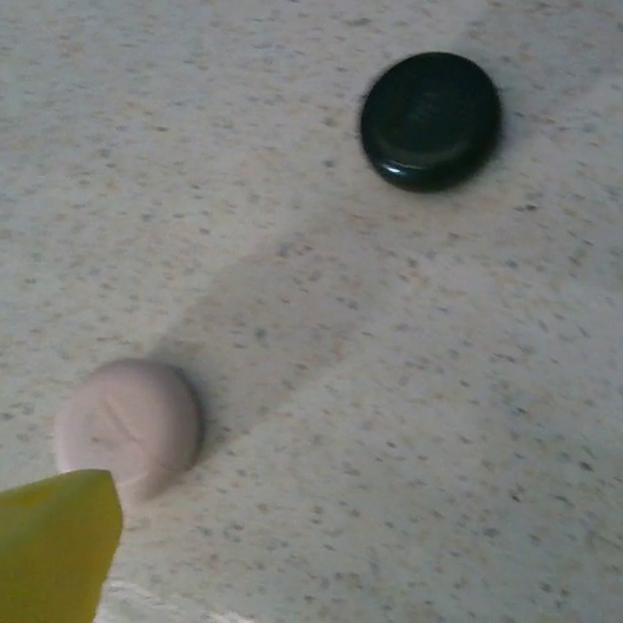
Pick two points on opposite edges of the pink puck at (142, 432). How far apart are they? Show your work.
Real size ≈ 4.7 cm
Endpoints: (72, 396), (194, 459)
Apparent size = √((194 - 72)² + (459 - 396)²) = 137 px
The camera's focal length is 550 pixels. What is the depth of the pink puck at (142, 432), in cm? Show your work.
Depth = focal length × real size / apparent size = 550 × 4.7 / 137 = 18.9 cm
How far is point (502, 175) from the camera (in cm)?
18.7
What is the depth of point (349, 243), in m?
0.194
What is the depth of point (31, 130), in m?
0.246
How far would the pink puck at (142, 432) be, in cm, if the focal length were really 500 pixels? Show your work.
Depth = focal length × real size / apparent size = 500 × 4.7 / 137 = 17.2 cm
